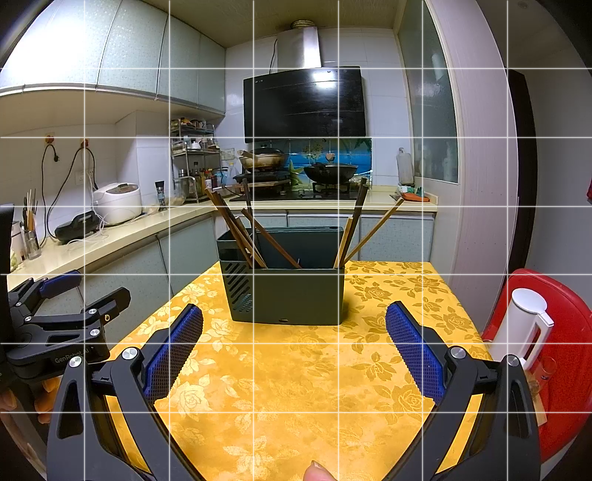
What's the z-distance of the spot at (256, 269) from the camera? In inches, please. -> 14.5
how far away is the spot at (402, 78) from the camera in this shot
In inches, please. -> 47.1
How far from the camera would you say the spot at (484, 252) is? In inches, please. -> 27.3
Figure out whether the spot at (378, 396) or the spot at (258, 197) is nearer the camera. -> spot at (378, 396)
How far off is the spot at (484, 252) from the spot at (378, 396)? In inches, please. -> 32.7
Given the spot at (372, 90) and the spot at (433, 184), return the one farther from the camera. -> spot at (372, 90)
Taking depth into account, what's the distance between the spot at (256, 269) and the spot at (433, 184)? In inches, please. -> 41.5
